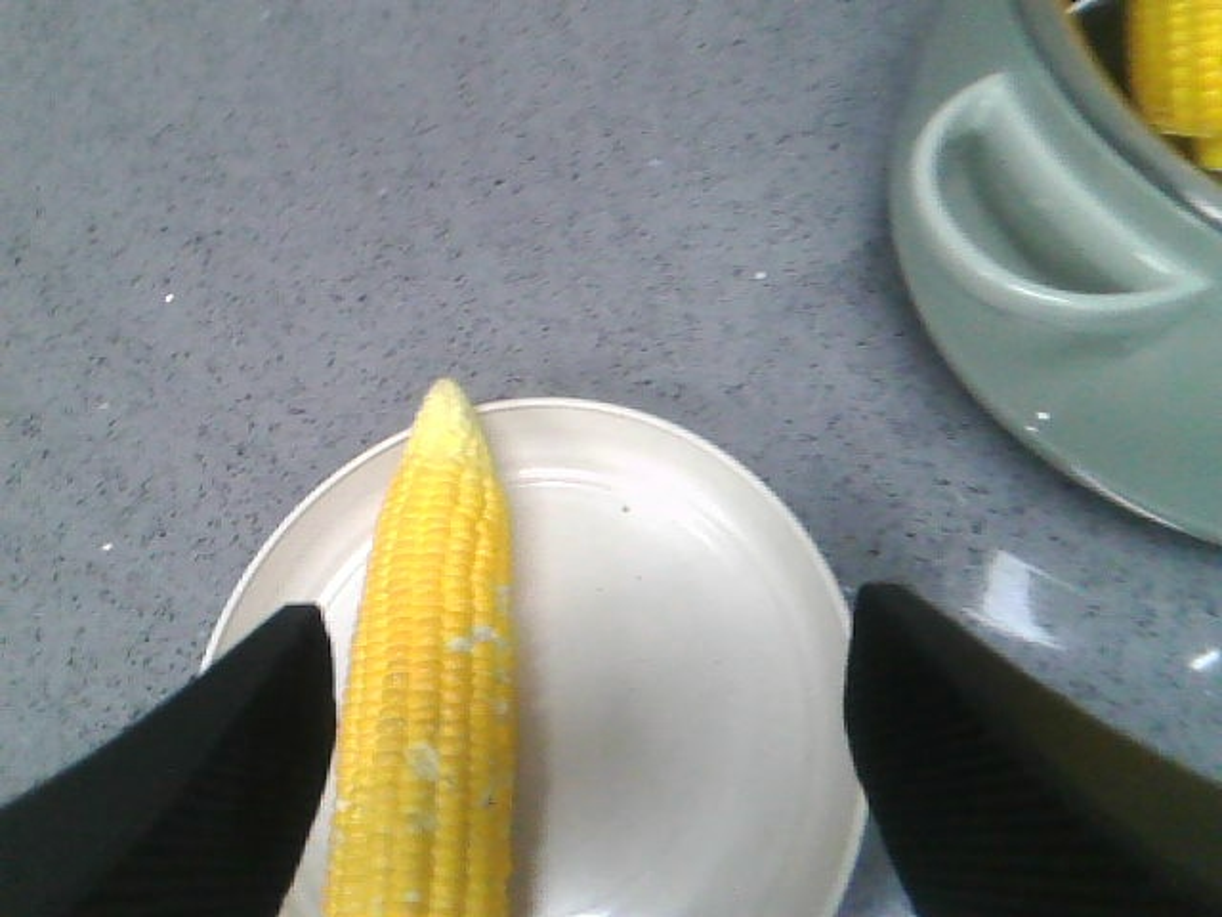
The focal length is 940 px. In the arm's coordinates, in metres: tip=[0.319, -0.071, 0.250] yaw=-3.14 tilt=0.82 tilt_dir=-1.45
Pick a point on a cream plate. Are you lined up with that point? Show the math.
Cream plate: pixel (690, 788)
Spot straight below the gripper: (650, 761)
Error right in the image: about 0.011 m
Error up in the image: about -0.007 m
Image right, in the arm's axes = (cos(yaw), sin(yaw)) = (cos(-3.14), sin(-3.14)) = (-1.000, -0.002)
Image up, in the arm's axes = (-sin(yaw), cos(yaw)) = (0.002, -1.000)
Move = error right * image right + error up * image up = 0.011 * (-1.000, -0.002) + (-0.007) * (0.002, -1.000) = (-0.011, 0.007) m
New position = tip + move = (0.319, -0.071) + (-0.011, 0.007) = (0.308, -0.064) m
Length of the move = sqrt((-0.011)^2 + 0.007^2) = 0.013 m
Lined up (within 0.02 m)? 0.013 < 0.02, so yes
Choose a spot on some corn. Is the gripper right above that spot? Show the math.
Corn: pixel (426, 725)
Spot straight below the gripper: (650, 761)
Error right in the image: about -0.056 m
Error up in the image: about 0.006 m
Image right, in the arm's axes = (cos(yaw), sin(yaw)) = (cos(-3.14), sin(-3.14)) = (-1.000, -0.002)
Image up, in the arm's axes = (-sin(yaw), cos(yaw)) = (0.002, -1.000)
Move = error right * image right + error up * image up = -0.056 * (-1.000, -0.002) + 0.006 * (0.002, -1.000) = (0.056, -0.006) m
New position = tip + move = (0.319, -0.071) + (0.056, -0.006) = (0.375, -0.077) m
Length of the move = sqrt(0.056^2 + (-0.006)^2) = 0.056 m
Lined up (within 0.02 m)? 0.056 >= 0.02, so no
